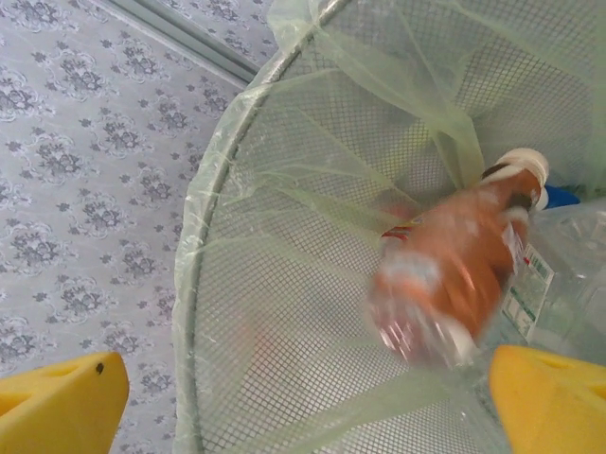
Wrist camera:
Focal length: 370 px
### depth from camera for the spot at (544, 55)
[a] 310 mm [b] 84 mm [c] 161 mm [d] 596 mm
[c] 161 mm

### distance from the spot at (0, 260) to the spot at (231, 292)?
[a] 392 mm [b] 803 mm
[a] 392 mm

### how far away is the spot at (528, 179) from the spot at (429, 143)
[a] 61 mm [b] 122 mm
[a] 61 mm

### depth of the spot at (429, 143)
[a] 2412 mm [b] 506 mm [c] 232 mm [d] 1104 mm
[c] 232 mm

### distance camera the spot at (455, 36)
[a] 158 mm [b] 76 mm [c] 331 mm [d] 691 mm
[a] 158 mm

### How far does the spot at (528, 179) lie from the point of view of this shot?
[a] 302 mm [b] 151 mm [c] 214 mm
[c] 214 mm

